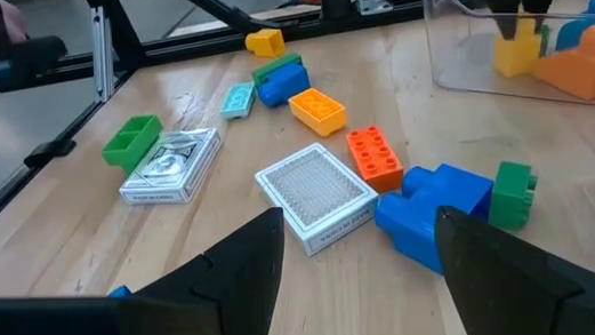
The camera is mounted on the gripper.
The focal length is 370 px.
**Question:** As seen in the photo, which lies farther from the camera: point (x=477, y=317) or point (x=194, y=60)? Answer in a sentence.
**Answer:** Given point (x=477, y=317) and point (x=194, y=60), the farther one from the lens is point (x=194, y=60).

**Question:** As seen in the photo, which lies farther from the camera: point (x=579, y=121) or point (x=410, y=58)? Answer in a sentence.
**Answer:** Given point (x=579, y=121) and point (x=410, y=58), the farther one from the lens is point (x=410, y=58).

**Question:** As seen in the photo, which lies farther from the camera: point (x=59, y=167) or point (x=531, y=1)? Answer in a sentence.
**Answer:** Given point (x=59, y=167) and point (x=531, y=1), the farther one from the lens is point (x=59, y=167).

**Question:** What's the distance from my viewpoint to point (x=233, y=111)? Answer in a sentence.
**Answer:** From where the picture was taken, point (x=233, y=111) is about 431 mm away.

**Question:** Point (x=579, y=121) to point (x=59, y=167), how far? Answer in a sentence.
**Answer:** Point (x=59, y=167) lies at a distance from point (x=579, y=121) of about 545 mm.

